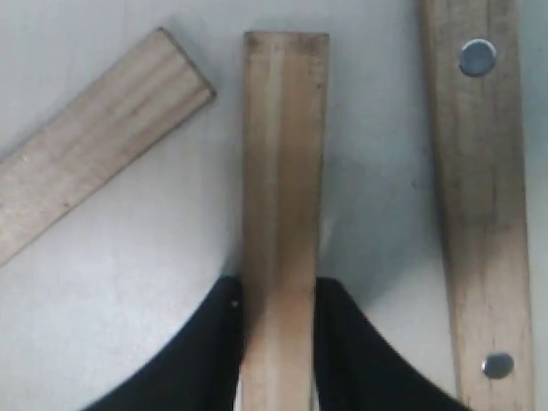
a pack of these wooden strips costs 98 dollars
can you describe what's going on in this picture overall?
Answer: three flat brown wooden strips are seen against a pale grey surface, one angled at the left, one upright in the middle and one upright at the right. two black gripper fingers reach up from the bottom on either side of the middle strip. the right strip has two round grey metal-looking dots on it.
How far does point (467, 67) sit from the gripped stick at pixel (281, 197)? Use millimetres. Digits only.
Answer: 44
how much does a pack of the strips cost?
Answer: a pack costs 98 dollars.
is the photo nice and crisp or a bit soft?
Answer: it's a bit soft and blurry.
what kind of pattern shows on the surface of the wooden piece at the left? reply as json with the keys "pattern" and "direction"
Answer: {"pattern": "wood grain streaks", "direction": "lengthwise"}
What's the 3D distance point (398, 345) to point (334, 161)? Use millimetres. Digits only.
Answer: 50
